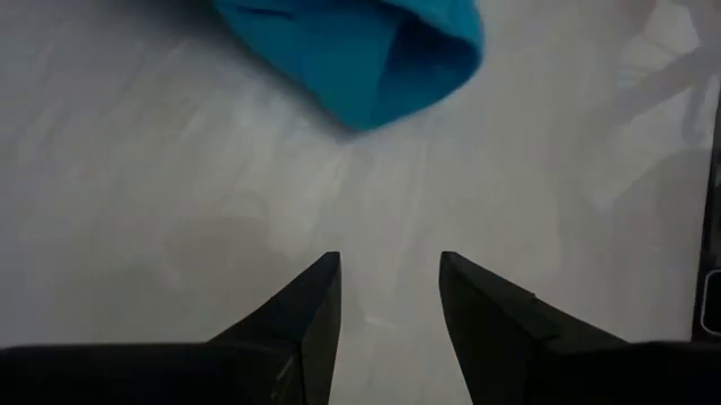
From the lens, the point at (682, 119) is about 25.7 cm away.
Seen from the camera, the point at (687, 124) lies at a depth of 25.9 cm.
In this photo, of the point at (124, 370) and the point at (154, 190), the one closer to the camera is the point at (124, 370).
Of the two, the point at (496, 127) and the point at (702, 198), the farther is the point at (702, 198).
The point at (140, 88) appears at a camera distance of 13.8 cm.
